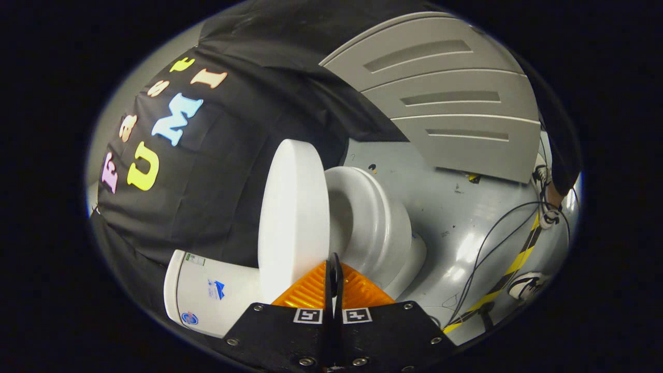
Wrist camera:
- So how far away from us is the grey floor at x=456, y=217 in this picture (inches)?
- About 15.5 inches
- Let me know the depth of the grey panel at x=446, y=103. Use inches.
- About 7.8 inches
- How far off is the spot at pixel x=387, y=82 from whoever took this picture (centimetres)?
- About 22.1 centimetres
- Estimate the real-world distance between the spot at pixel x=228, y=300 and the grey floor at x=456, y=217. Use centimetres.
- About 63.1 centimetres
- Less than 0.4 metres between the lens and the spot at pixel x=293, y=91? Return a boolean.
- False
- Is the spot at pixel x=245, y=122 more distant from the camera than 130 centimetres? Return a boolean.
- False
